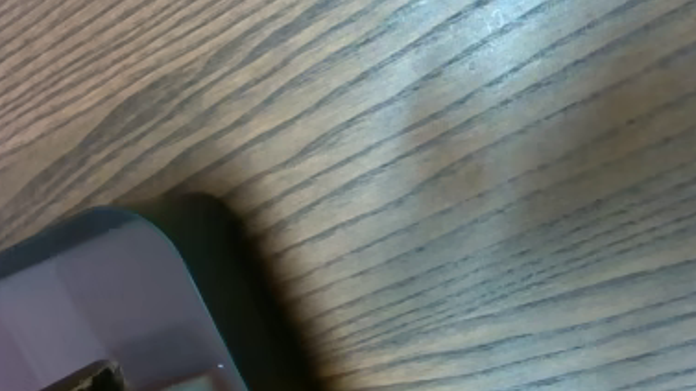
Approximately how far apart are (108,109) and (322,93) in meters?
0.086

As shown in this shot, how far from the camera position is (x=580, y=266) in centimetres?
18.6

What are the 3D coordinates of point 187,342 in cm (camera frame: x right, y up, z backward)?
(-6.1, -5.7, -24.3)

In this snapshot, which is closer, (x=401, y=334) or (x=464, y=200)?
(x=464, y=200)

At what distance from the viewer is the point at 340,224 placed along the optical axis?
21.1cm

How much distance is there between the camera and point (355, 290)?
216 millimetres

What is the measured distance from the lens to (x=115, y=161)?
0.236 meters

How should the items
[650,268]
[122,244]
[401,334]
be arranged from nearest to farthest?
[650,268] < [401,334] < [122,244]

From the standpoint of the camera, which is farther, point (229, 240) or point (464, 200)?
point (229, 240)

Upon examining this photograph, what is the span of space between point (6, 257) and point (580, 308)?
20.3 centimetres

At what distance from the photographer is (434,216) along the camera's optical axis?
0.198m

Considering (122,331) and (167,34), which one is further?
(122,331)

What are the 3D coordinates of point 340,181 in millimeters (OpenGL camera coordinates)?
(-2, 5, -207)

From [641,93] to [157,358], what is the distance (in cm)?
20.5

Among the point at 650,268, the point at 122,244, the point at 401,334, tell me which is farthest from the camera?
the point at 122,244

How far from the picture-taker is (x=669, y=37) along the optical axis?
16.0cm

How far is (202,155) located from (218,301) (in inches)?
2.20

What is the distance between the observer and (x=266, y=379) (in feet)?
0.679

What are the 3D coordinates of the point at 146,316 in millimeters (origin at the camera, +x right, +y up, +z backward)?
(-78, -47, -246)

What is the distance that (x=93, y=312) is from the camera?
0.255 m

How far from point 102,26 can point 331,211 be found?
106 mm

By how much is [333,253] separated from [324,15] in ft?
0.268

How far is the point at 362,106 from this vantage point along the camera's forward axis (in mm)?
197
